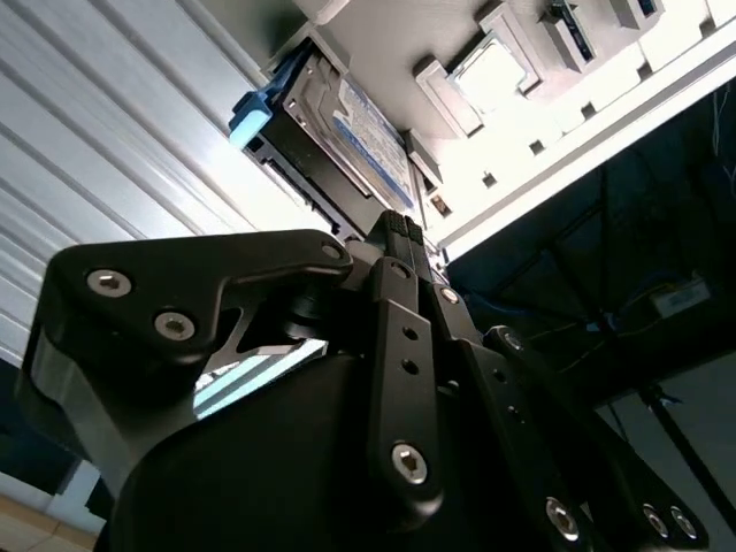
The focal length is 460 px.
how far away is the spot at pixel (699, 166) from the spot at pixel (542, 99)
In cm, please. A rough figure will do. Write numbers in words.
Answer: one hundred nineteen centimetres
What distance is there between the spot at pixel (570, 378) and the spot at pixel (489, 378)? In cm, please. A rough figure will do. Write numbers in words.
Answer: one hundred seventy-one centimetres
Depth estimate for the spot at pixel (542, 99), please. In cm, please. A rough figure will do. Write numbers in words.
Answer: thirty centimetres
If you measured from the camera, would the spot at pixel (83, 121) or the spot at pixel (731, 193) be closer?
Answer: the spot at pixel (83, 121)
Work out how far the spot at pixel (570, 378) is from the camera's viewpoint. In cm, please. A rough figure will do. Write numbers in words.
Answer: one hundred sixty-one centimetres
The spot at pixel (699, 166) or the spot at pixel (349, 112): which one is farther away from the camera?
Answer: the spot at pixel (699, 166)
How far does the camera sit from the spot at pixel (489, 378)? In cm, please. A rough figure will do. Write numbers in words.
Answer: nine centimetres
